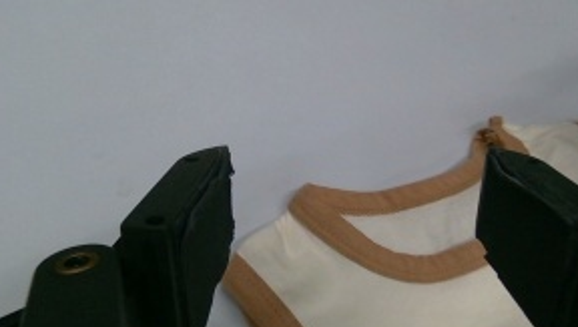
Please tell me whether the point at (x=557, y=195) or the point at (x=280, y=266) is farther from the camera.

I think the point at (x=280, y=266).

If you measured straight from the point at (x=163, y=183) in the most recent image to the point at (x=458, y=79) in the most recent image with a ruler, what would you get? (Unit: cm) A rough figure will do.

approx 22 cm

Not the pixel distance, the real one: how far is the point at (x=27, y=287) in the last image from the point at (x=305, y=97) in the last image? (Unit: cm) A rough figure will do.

That's roughly 15 cm.

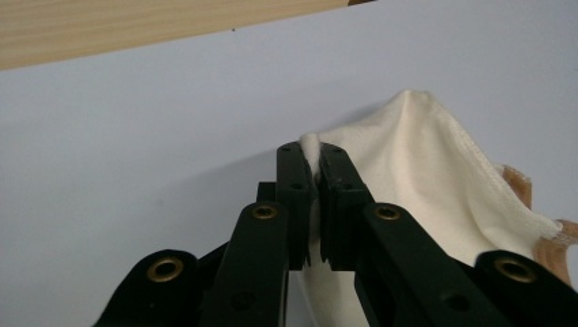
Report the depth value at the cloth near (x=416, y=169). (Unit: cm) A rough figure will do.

I'd say 16 cm.

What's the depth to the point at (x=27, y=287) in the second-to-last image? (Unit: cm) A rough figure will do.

Maybe 16 cm.

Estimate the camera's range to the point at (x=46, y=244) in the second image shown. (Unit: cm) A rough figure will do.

The point at (x=46, y=244) in the second image shown sits about 14 cm away.

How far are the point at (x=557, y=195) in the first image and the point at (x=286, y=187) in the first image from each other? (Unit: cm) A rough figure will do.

Around 13 cm.

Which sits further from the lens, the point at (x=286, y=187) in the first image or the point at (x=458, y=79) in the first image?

I'd go with the point at (x=458, y=79) in the first image.

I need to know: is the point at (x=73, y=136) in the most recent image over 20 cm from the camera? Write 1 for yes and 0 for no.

0

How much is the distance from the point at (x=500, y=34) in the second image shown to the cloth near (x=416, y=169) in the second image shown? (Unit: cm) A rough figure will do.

Best guess: 19 cm.

